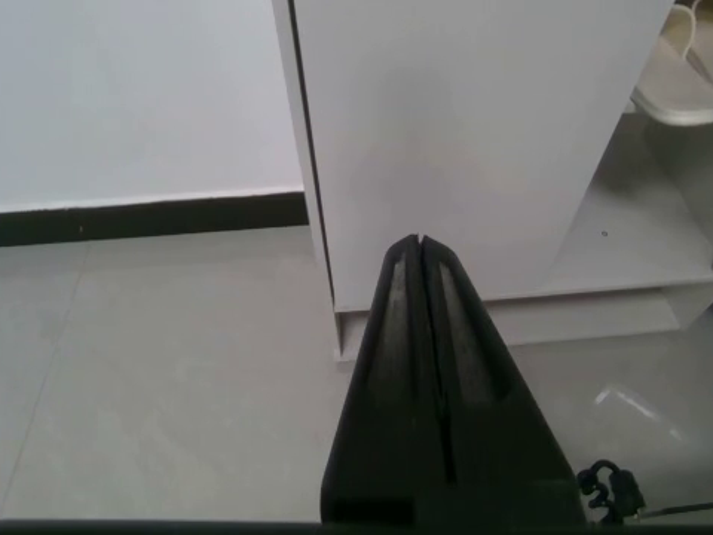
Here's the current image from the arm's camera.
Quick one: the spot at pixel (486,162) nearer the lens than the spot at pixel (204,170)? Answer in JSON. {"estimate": true}
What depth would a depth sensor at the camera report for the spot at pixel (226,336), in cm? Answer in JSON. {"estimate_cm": 64.8}
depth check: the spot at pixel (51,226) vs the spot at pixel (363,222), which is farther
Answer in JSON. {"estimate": "spot at pixel (51,226)"}
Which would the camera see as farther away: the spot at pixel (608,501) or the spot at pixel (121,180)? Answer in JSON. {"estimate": "spot at pixel (121,180)"}
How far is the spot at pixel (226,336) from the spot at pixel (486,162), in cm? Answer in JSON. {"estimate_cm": 42.5}
